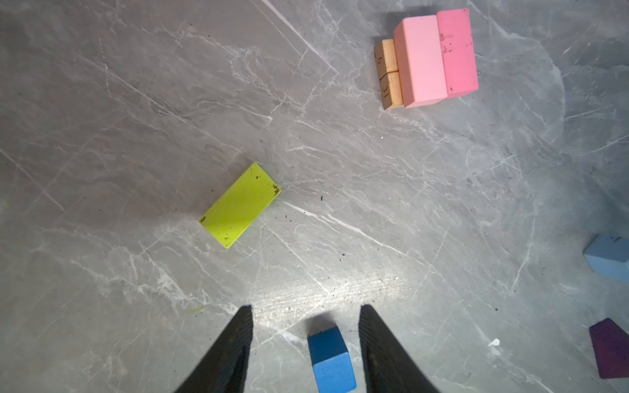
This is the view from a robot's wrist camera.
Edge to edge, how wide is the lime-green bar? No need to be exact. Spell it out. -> One inch.
